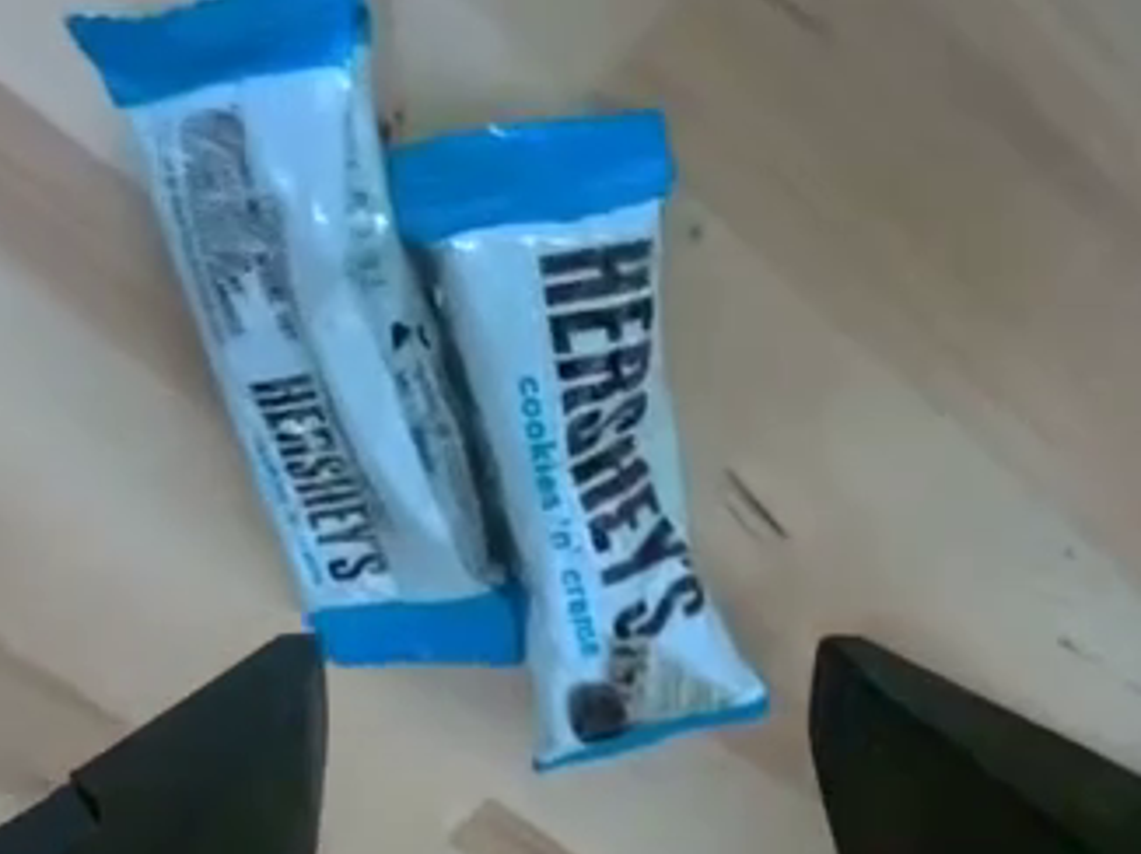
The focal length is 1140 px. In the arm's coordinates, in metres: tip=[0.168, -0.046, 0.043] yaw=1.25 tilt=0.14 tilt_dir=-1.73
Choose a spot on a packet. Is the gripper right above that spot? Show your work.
Packet: pixel (523, 197)
Where the gripper would land: (617, 554)
Offset right in the image ≈ -0.013 m
Offset up in the image ≈ 0.042 m
Image right, in the arm's axes = (cos(yaw), sin(yaw)) = (cos(1.25), sin(1.25)) = (0.315, 0.949)
Image up, in the arm's axes = (-sin(yaw), cos(yaw)) = (-0.949, 0.315)
Move = offset right * image right + offset up * image up = -0.013 * (0.315, 0.949) + 0.042 * (-0.949, 0.315) = (-0.044, 0.001) m
Goal = tip + move = (0.168, -0.046) + (-0.044, 0.001) = (0.124, -0.045) m
Distance to move = sqrt((-0.044)^2 + 0.001^2) = 0.044 m
Lined up (within 0.02 m)? 0.044 >= 0.02, so no
